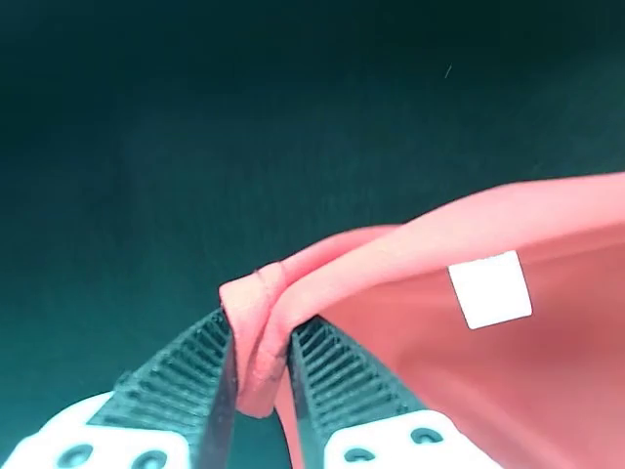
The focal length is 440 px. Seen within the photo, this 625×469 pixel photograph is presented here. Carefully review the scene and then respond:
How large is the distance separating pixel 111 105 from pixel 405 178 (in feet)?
0.535

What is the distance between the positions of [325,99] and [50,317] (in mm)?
185

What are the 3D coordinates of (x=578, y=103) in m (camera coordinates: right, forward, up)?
(0.137, 0.220, 0.062)

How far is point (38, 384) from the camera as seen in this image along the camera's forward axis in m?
0.231

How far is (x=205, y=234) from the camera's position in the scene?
0.235 meters

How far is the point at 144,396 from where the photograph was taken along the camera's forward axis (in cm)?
8.4

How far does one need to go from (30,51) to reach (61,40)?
0.019m

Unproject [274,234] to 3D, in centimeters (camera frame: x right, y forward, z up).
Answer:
(-1.4, 23.2, -0.3)

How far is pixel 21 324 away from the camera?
23.5 centimetres

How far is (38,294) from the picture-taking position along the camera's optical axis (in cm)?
23.7

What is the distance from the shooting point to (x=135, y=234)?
0.237m

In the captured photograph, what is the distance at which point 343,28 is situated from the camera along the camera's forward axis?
235mm

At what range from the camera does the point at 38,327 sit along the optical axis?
234mm

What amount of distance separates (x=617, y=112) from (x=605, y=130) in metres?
0.011
